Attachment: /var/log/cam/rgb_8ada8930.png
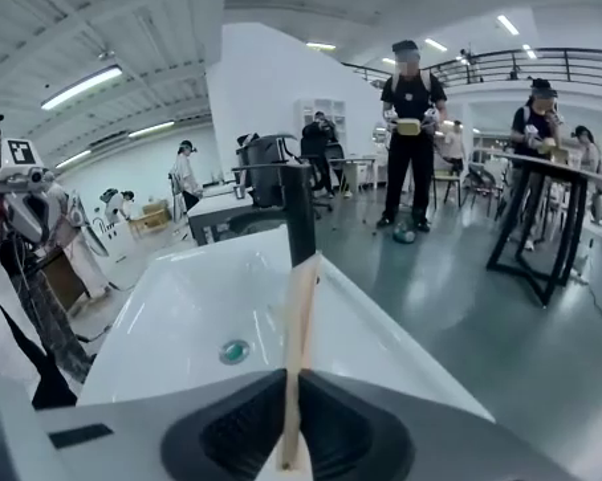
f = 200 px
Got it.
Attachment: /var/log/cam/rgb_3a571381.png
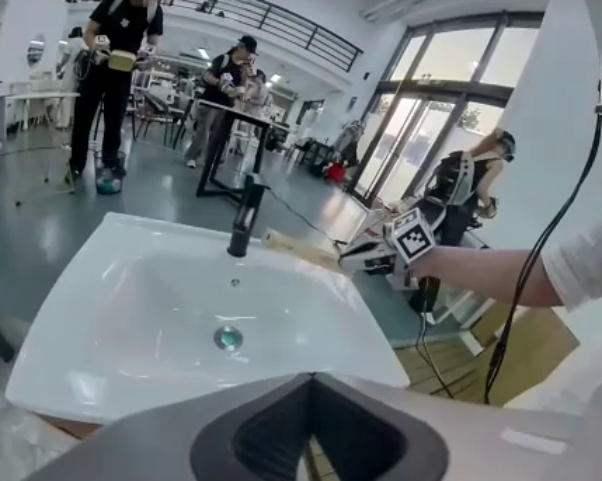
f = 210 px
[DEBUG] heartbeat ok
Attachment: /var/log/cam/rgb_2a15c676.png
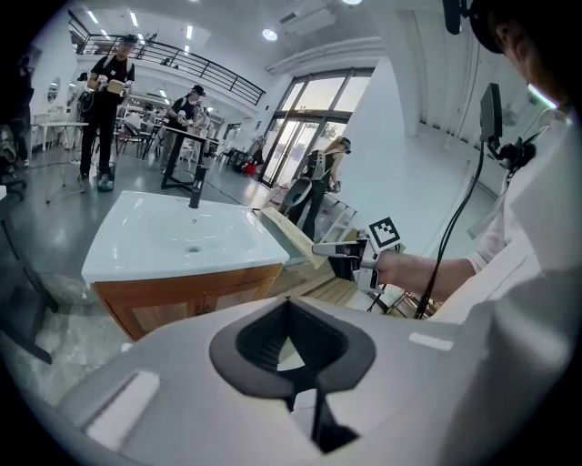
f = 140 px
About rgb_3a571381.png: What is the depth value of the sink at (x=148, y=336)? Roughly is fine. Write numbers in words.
twenty-four centimetres
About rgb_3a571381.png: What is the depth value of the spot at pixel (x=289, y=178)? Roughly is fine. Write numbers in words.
three hundred fifty centimetres
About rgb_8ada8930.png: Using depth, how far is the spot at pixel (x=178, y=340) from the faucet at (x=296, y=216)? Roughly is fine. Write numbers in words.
thirty-two centimetres
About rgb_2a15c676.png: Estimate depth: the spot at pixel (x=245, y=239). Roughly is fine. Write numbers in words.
fifty-one centimetres
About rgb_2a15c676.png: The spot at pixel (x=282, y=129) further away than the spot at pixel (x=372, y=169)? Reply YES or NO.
YES
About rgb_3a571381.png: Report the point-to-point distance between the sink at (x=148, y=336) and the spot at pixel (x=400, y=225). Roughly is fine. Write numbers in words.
forty-seven centimetres
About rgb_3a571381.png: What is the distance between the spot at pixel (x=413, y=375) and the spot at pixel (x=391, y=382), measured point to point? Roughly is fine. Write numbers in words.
one hundred four centimetres
